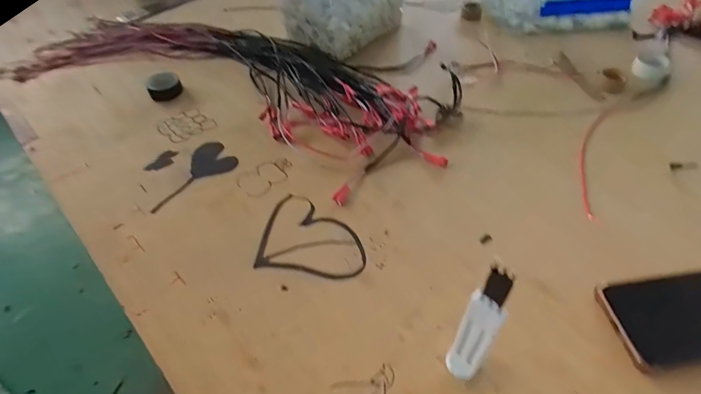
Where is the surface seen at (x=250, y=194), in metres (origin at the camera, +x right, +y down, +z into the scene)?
(-0.110, -0.002, 0.443)

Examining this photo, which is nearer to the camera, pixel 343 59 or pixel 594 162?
pixel 594 162

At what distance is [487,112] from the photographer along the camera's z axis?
1.679 ft

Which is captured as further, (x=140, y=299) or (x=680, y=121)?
(x=680, y=121)

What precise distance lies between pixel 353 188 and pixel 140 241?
0.731 feet

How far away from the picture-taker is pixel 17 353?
3.557 feet

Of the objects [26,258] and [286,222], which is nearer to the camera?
[286,222]

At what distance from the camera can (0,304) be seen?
1.185 metres

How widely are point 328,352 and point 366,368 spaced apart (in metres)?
0.034

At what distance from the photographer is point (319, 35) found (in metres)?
0.606

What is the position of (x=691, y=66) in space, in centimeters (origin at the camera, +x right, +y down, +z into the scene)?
(49.3, -18.9, 56.5)

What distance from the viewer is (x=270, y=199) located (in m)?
0.444

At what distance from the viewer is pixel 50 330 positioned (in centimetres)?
111.2

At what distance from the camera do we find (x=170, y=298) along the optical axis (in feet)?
1.180

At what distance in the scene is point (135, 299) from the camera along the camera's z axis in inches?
13.99

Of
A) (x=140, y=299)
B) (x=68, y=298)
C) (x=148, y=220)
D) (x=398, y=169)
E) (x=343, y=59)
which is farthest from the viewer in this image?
(x=68, y=298)

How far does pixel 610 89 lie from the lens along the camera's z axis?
0.532 metres

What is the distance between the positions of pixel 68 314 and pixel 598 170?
1310 millimetres

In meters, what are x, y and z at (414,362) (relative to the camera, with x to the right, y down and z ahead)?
(0.051, 0.133, 0.316)

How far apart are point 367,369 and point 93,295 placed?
1.103 meters

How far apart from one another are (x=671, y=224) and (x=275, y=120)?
1.506 feet

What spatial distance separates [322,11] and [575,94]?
383 millimetres

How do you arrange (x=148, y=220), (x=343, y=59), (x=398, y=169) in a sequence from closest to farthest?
1. (x=148, y=220)
2. (x=398, y=169)
3. (x=343, y=59)
